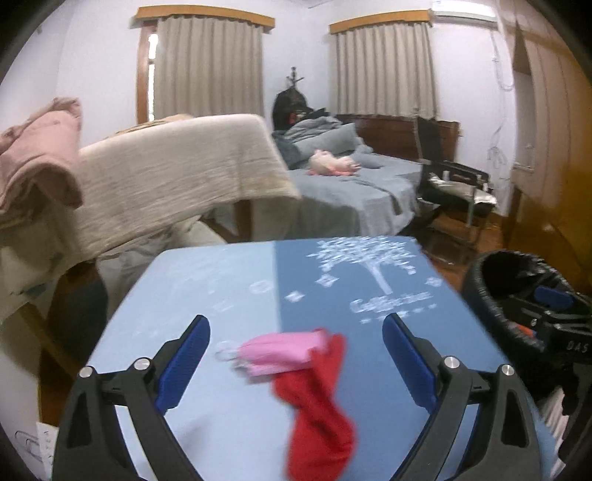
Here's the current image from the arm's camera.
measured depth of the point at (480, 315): 265 mm
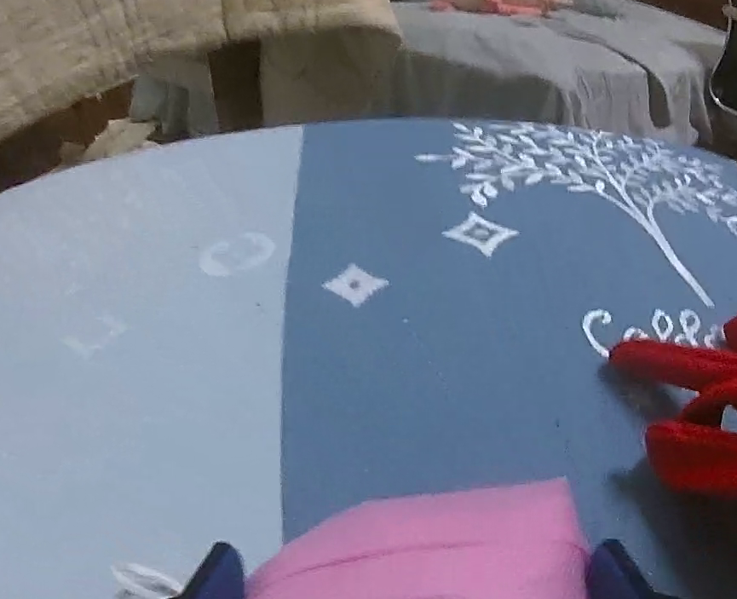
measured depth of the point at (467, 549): 97 mm
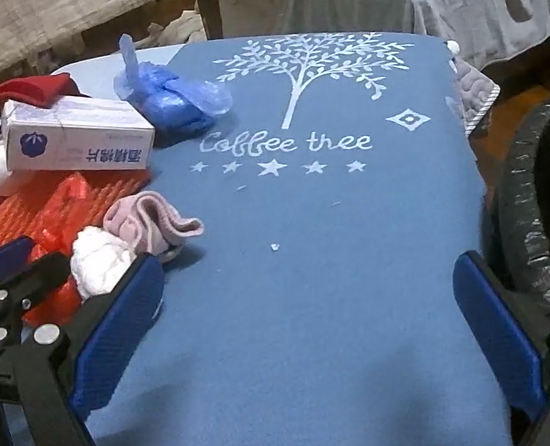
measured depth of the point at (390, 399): 148 mm
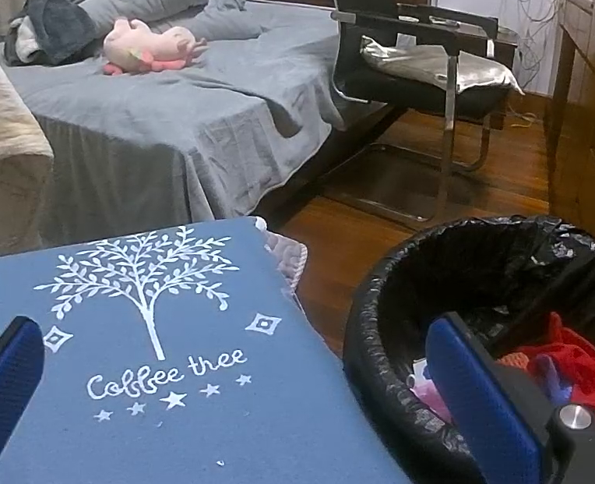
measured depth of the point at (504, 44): 2102 mm
